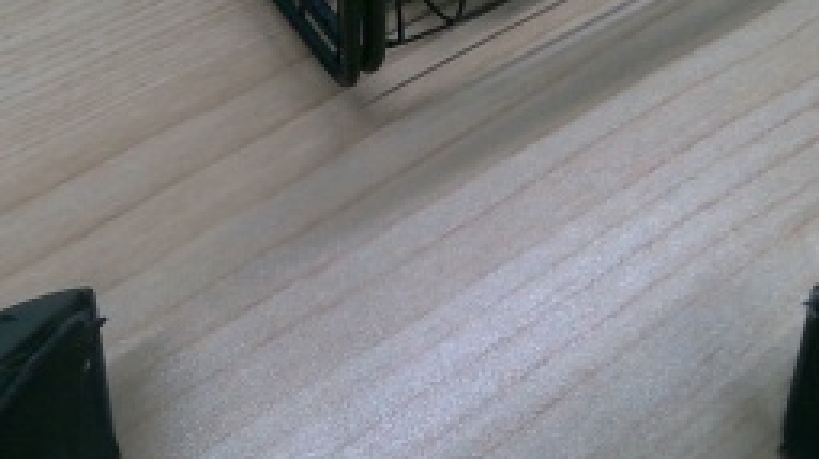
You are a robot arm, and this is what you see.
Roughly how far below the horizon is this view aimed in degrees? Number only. 60
